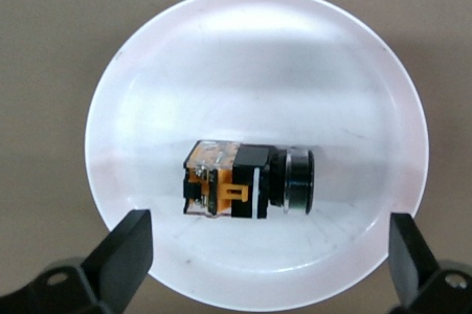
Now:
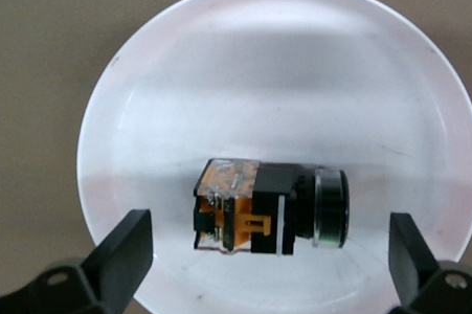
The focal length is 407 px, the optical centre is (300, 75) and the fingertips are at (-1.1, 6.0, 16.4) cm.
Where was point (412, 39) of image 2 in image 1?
[370, 41]
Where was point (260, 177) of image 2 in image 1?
[240, 154]
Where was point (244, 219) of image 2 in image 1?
[226, 188]
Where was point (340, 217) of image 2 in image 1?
[306, 188]
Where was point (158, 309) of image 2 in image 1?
[153, 270]
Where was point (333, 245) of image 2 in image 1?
[300, 212]
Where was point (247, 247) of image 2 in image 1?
[228, 212]
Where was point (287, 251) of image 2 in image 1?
[261, 216]
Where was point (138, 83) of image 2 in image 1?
[137, 75]
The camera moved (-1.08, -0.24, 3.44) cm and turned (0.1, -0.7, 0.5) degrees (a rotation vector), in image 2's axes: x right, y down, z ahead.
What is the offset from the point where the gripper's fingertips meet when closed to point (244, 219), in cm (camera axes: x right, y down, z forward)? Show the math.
Same point in image 1: (226, 188)
Lens distortion: small
Corrected for the turn = (226, 188) rotated by (-0.1, 0.7, -0.5) degrees = (232, 189)
Disparity in y = 189 - 219 = -30 px
Pixels from centre = 189 - 75 = 114 px
Depth = (focal length * move down - pixels from centre * move ahead) / disparity = (407 * (-0.24) - 114 * 3.44) / (-30) = (-97.68 - 392.16) / (-30) = -489.84 / (-30) = 16.3 cm
Right of the camera = (x - centre x) * depth / focal length = (244 - 300) * 16.3 / 407 = -2.2 cm
Down from the camera = (y - centre y) * depth / focal length = (219 - 75) * 16.3 / 407 = 5.8 cm
From the fingertips = (right, down, depth) - fingertips = (-2.2, 5.8, 16.3) - (-1.1, 6.0, 16.4) = (-1.1, -0.2, -0.1) cm
If I closed now, would that point be between the fingertips? yes
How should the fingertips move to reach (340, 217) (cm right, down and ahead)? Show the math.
Same point in image 1: (306, 188)
Lens distortion: small
Corrected for the turn = (306, 188) rotated by (-0.1, 0.7, -0.5) degrees = (312, 189)
Disparity in x = 312 - 340 = -28 px
Pixels from centre = 312 - 300 = 12 px
Depth = (focal length * move right - pixels from centre * move ahead) / disparity = (407 * (-1.08) - 12 * 3.44) / (-28) = (-439.56 - 41.28) / (-28) = -480.84 / (-28) = 17.2 cm
Right of the camera = (x - centre x) * depth / focal length = (340 - 300) * 17.2 / 407 = 1.7 cm
Down from the camera = (y - centre y) * depth / focal length = (217 - 75) * 17.2 / 407 = 6.0 cm
From the fingertips = (right, down, depth) - fingertips = (1.7, 6.0, 17.2) - (-1.1, 6.0, 16.4) = (2.8, 0.0, 0.8) cm
If I closed now, would that point be between the fingertips? maybe
